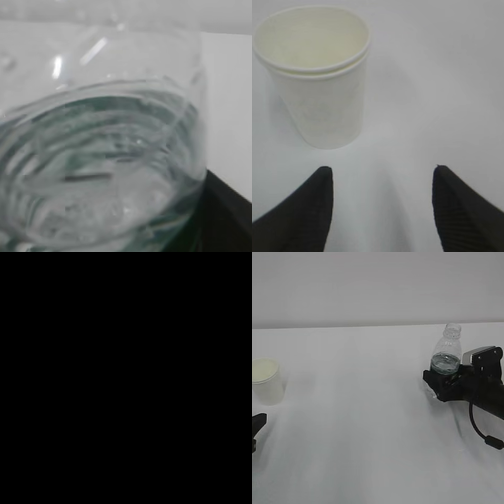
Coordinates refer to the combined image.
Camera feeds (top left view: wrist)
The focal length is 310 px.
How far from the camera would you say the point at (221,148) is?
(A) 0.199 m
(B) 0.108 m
(A)
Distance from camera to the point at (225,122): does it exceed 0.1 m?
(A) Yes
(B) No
(A)
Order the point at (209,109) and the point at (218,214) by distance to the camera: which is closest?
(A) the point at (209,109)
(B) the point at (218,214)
(B)
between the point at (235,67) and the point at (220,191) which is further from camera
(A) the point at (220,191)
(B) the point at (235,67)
(B)
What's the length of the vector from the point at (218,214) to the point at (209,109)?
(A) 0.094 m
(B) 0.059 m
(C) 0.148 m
(C)
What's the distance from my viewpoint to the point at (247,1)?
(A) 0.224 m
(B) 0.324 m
(B)
